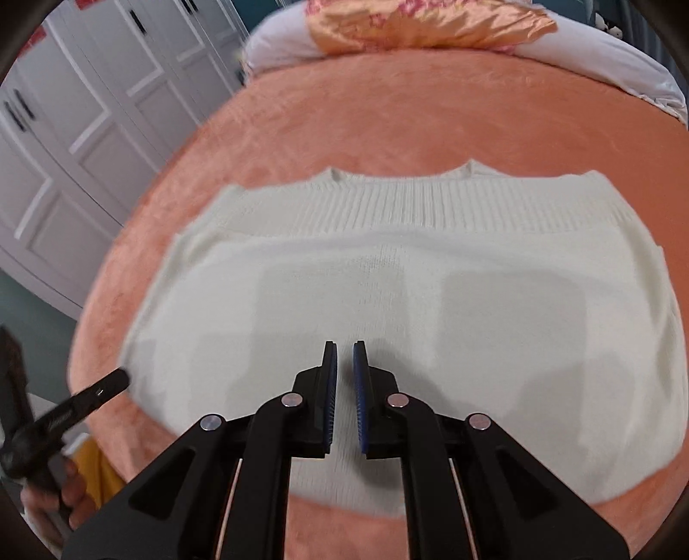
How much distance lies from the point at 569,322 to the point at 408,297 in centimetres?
10.9

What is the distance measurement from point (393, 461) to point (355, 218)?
0.176 metres

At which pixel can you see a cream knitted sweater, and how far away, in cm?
(431,292), 15.6 cm

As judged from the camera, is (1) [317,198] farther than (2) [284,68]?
No

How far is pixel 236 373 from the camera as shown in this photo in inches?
6.49

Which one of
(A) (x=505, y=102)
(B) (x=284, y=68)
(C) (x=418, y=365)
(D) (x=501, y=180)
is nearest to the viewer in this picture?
(C) (x=418, y=365)

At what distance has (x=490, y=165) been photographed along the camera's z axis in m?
0.229

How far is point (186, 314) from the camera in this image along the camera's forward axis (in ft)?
0.689

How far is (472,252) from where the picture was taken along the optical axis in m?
0.162

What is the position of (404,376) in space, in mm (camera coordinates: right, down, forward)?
(32, 53, 135)

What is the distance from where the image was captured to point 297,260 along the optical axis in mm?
200

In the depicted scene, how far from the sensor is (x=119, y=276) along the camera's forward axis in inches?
12.25

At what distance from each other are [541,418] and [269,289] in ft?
0.655

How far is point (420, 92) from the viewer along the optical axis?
0.350 m

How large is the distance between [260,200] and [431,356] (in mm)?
223

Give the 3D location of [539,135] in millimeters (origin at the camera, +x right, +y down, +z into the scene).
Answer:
(248, -185, 233)

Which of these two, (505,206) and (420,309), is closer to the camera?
(420,309)

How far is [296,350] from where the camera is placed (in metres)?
0.161
